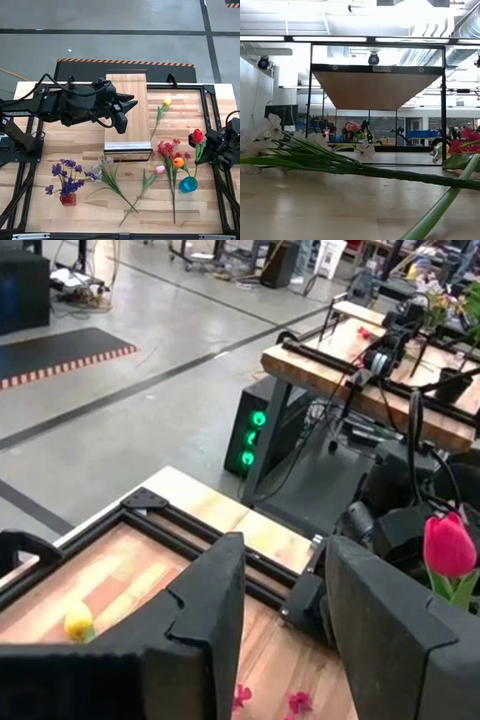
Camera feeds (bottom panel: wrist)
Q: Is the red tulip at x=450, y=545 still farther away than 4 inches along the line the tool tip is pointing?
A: yes
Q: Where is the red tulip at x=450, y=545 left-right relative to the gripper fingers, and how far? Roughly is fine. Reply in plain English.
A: Centering the tool tip on the red tulip at x=450, y=545 calls for a sideways translation of 13 centimetres right.
